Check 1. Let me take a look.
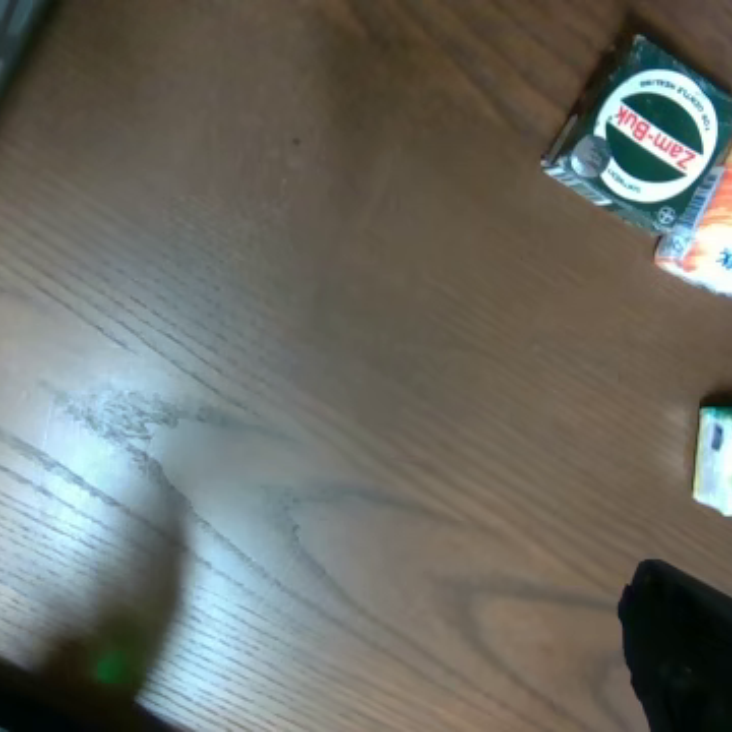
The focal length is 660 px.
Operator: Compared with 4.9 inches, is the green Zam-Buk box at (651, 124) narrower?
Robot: yes
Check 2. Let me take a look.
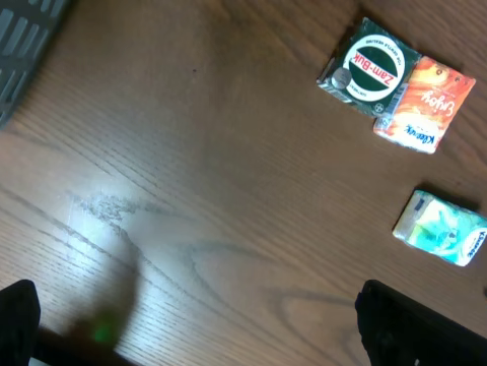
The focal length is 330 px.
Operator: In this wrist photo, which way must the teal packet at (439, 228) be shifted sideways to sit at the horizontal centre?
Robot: left
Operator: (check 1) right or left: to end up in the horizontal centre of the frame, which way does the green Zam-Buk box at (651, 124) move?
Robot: left
